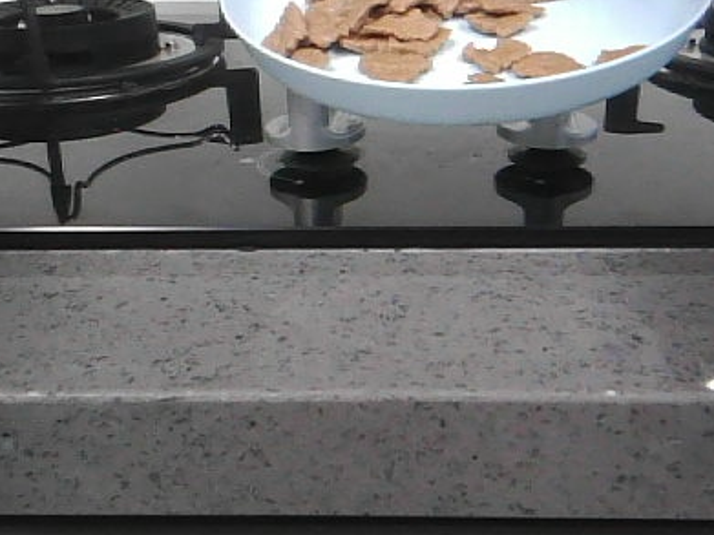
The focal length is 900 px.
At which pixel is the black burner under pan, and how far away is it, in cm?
(115, 28), 49.3 cm
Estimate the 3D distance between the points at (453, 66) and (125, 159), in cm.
59.6
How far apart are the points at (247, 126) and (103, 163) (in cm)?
33.4
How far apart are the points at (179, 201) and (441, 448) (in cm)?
66.5
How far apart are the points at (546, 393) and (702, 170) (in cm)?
30.8
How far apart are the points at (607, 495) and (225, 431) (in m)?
0.105
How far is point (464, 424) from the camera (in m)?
0.236
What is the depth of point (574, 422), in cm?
23.6
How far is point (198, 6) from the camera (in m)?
0.792
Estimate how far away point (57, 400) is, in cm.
23.7
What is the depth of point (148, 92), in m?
0.475
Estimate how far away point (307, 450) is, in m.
0.240
